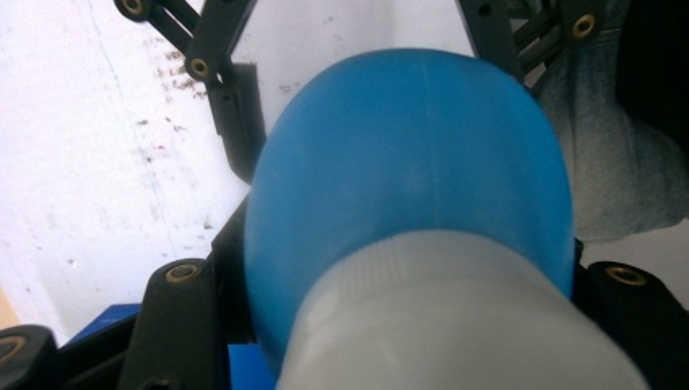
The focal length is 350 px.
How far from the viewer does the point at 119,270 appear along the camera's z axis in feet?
1.143

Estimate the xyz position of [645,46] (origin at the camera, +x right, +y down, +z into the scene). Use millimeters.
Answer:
(270, -134, 314)

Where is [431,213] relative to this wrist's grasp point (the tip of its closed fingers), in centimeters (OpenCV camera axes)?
(0.8, -0.4, -4.2)

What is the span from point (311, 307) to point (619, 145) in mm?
427

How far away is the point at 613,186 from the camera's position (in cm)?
37.9

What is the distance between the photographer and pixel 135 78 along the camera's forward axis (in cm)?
28.0

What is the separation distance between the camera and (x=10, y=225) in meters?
0.340

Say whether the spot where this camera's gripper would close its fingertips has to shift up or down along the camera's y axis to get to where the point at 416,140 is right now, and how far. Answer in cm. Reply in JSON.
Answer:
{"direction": "up", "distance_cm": 1.9}

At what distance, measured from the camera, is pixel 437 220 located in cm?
7.1

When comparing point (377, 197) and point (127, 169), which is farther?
point (127, 169)

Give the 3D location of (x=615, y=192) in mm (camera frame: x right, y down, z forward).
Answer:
(294, -3, 381)

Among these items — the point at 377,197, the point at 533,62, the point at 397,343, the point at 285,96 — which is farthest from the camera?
the point at 285,96

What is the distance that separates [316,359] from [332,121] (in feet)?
0.158

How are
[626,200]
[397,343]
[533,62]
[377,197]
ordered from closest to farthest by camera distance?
[397,343] < [377,197] < [533,62] < [626,200]

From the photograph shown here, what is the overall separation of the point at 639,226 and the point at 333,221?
47.8 centimetres

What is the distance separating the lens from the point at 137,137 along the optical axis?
297 mm

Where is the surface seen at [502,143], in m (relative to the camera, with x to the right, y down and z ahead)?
(0.034, -0.011, 0.076)

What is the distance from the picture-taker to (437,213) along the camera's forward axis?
0.071 m

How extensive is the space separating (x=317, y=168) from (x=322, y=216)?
0.011m

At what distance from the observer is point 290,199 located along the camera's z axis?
0.257 feet

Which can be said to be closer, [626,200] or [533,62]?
[533,62]

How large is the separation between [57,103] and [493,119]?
0.353m

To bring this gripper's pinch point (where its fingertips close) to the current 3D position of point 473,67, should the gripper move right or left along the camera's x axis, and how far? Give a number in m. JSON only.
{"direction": "right", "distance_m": 0.020}

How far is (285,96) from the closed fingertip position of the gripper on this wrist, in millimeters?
192

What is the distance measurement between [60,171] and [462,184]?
0.370 m

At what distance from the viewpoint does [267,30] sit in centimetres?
26.0

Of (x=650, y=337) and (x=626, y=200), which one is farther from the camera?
(x=626, y=200)
